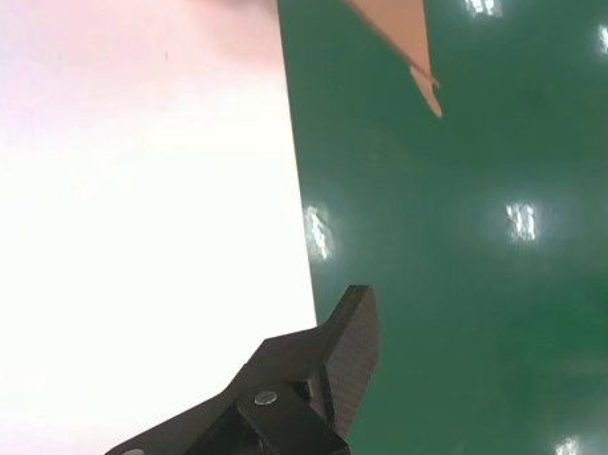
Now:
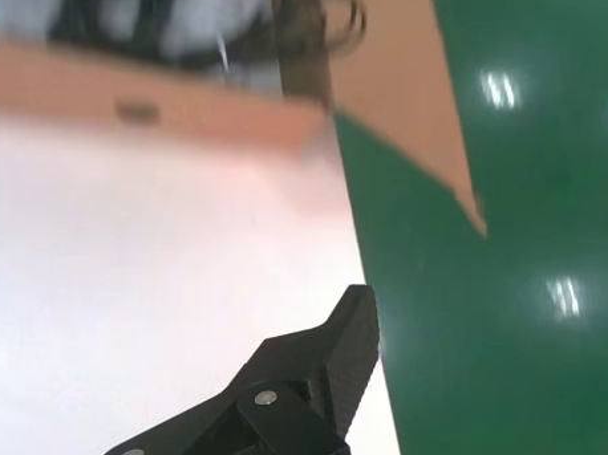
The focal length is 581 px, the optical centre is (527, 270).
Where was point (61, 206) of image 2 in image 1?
out of view
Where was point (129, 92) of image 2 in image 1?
out of view
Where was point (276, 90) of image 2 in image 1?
out of view
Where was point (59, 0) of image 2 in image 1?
out of view
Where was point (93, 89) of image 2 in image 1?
out of view
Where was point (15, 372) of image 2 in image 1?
out of view
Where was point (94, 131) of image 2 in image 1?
out of view
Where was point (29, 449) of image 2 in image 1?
out of view
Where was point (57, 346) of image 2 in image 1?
out of view
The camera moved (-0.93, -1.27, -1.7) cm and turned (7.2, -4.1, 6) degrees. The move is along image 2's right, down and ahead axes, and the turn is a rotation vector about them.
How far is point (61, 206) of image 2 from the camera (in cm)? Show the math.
Same point in image 1: out of view, so can't triangulate
Depth by eye: about 26.9 cm
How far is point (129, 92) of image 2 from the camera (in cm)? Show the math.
Same point in image 1: out of view, so can't triangulate
Depth by eye: about 27.7 cm
